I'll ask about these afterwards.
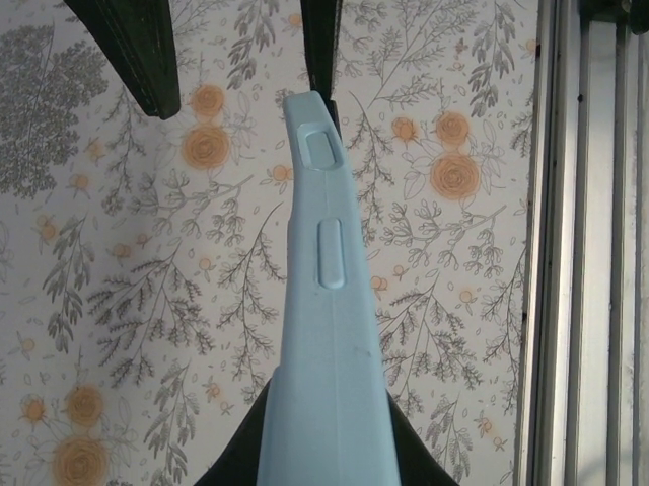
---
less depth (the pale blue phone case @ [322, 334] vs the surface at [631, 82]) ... The pale blue phone case @ [322, 334]
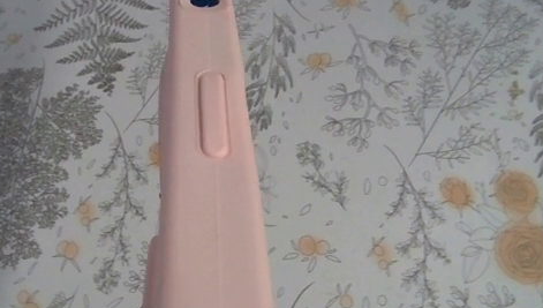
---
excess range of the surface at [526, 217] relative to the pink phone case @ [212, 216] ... 0.299 metres
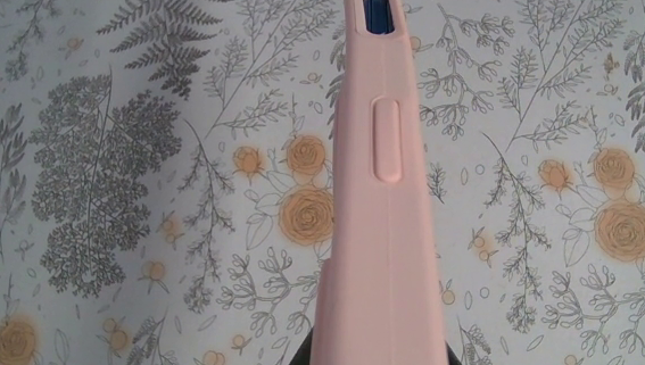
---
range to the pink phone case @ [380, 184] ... 0.065 metres
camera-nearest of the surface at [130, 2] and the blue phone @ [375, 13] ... The blue phone @ [375, 13]
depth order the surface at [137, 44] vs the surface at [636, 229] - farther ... The surface at [137, 44]
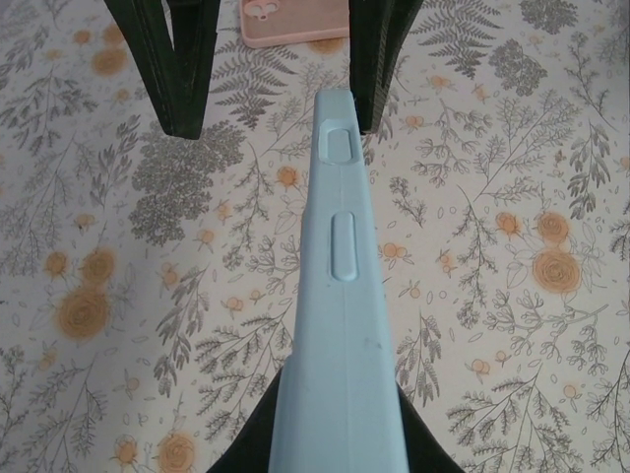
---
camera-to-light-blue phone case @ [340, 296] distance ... 0.064 metres
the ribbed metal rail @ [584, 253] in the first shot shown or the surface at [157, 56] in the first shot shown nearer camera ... The surface at [157, 56] in the first shot shown
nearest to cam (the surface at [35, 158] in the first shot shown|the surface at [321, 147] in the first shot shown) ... The surface at [321, 147] in the first shot shown
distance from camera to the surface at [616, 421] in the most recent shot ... 0.307 metres
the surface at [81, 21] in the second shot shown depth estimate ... 0.383 metres
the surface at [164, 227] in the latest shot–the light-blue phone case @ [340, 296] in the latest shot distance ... 0.354 metres
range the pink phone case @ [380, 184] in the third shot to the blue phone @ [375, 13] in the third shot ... 0.049 metres
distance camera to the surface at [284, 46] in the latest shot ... 0.464 metres
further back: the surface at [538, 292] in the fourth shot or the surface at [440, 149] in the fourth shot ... The surface at [440, 149] in the fourth shot
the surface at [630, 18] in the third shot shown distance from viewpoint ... 0.326 metres
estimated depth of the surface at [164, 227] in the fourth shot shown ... 0.390 metres
